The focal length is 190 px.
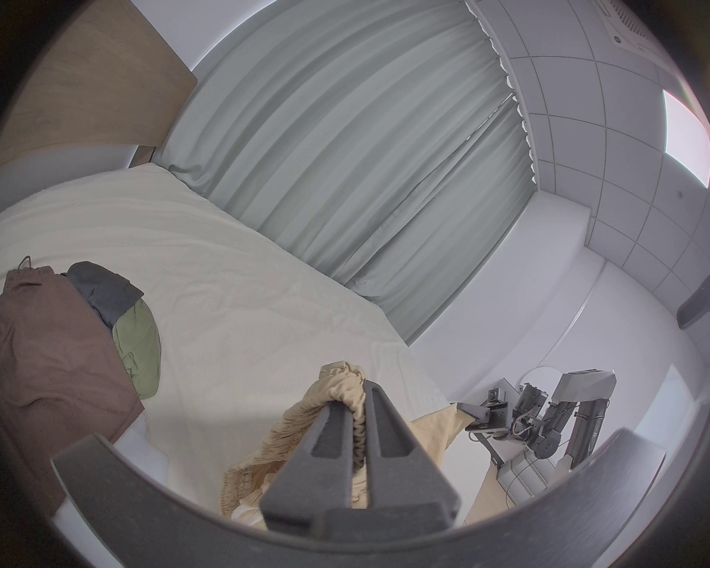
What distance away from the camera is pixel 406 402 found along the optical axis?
26.38 inches

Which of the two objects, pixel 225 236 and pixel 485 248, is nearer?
pixel 225 236

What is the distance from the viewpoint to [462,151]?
116.1 cm

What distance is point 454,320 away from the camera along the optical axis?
2052 mm

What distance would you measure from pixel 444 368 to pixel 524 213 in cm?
219.0

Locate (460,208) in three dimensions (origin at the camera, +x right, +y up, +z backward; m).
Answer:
(0.921, 0.672, -1.477)

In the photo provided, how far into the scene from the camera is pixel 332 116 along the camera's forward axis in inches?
32.84

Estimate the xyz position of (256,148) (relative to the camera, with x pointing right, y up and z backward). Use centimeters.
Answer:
(-51.6, 71.8, -80.7)

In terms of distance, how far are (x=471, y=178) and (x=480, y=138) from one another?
1.235ft

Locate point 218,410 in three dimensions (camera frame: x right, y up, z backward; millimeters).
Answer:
(-222, -205, -236)

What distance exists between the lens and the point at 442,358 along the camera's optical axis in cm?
201.0

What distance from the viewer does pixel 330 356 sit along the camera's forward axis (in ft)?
1.99

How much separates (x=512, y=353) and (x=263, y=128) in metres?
2.98

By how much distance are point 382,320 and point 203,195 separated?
1470 mm

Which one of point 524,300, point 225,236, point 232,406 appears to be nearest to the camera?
point 232,406

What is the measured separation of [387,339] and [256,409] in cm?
97.5

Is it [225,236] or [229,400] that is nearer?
[229,400]

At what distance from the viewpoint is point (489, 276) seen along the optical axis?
1.95m

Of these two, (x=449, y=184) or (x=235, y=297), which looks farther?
(x=449, y=184)

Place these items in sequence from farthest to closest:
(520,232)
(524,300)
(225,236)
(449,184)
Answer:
(520,232), (524,300), (449,184), (225,236)

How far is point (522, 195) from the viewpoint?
1.71m

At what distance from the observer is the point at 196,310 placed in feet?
1.15

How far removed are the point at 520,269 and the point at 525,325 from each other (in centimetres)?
63.8
